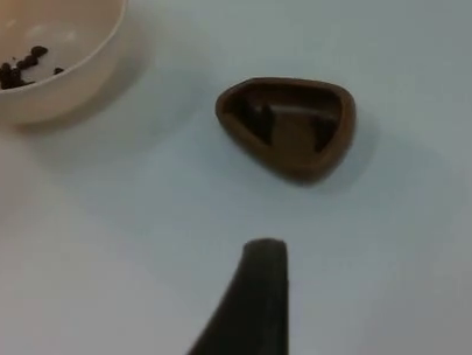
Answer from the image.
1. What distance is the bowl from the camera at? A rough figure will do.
53 cm
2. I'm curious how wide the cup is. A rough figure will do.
9 cm
